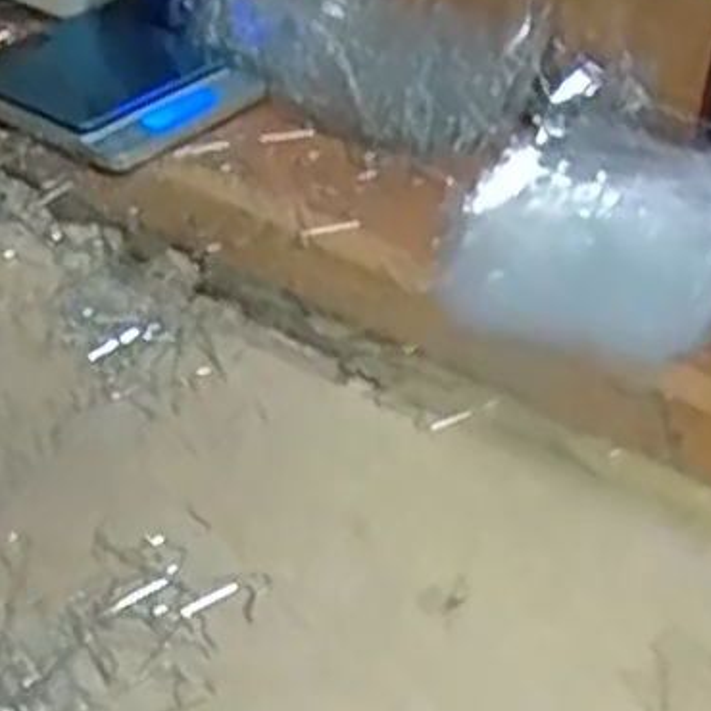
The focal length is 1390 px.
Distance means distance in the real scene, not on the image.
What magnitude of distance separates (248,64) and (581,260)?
0.223 meters

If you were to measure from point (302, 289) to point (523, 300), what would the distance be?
91 mm

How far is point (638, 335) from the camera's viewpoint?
553 mm

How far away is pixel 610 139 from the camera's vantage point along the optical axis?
2.038ft

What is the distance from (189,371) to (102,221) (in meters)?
0.117

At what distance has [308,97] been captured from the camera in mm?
690

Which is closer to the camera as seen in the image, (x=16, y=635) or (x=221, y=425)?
(x=16, y=635)

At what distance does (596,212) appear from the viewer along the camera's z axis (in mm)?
595

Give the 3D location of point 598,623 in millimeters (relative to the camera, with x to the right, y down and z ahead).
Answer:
(78, 86, 446)

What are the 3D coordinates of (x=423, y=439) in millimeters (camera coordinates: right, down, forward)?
(25, 31, 513)

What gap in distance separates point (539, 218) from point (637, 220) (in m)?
0.041

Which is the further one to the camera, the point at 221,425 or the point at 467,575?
the point at 221,425

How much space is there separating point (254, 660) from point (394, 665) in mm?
43

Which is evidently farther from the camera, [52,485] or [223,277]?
[223,277]

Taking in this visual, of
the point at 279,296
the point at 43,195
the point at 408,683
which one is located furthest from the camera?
the point at 43,195

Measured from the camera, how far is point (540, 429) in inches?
20.57

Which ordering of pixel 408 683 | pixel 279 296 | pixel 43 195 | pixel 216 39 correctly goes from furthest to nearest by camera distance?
pixel 216 39 > pixel 43 195 > pixel 279 296 > pixel 408 683

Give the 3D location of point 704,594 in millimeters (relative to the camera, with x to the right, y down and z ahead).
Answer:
(115, 79, 457)

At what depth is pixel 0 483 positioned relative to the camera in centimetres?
48.9

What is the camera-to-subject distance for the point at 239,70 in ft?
2.327

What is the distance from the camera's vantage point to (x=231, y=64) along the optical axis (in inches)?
28.07

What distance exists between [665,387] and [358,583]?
155mm

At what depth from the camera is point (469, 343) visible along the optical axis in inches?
21.85
